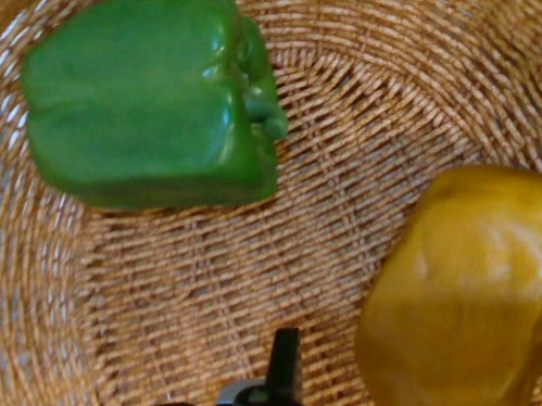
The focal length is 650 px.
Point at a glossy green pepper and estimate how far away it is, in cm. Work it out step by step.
Pixel: (146, 97)
Edges: (27, 105), (276, 94)
Apparent size = sqrt((276 - 27)^2 + (105 - 94)^2) = 249 px
Physical size ≈ 8.1 cm
Depth = focal length * physical size / apparent size = 650 * 8.1 / 249 = 21.1 cm
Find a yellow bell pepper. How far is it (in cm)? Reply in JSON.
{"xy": [471, 296], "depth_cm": 18.5}
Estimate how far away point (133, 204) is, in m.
0.233
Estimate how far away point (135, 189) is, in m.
0.212
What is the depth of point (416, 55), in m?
0.237
